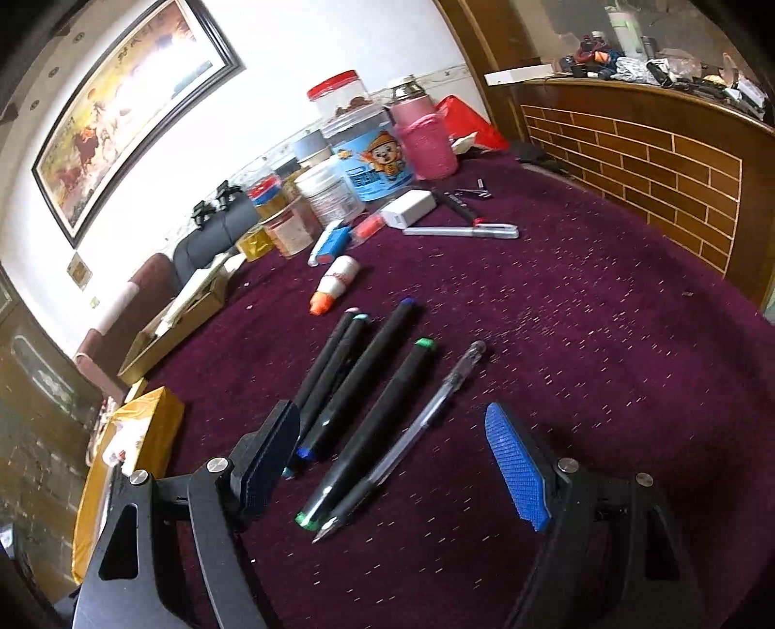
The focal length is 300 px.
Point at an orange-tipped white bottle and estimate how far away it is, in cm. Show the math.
Location: (343, 269)
Opposite edges: (313, 314), (351, 257)
Span in pixels = sqrt((351 - 313)**2 + (314 - 257)**2) = 69 px
Physical span ~ 7.4 cm
Distance = focal length * physical span / span in pixels = 300 * 7.4 / 69 = 32.2 cm
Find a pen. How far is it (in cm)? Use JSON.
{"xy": [453, 381], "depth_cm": 17.8}
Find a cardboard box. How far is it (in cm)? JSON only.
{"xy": [146, 352], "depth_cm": 43.0}
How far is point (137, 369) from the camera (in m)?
0.43
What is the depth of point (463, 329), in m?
0.22
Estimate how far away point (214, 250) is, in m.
1.44
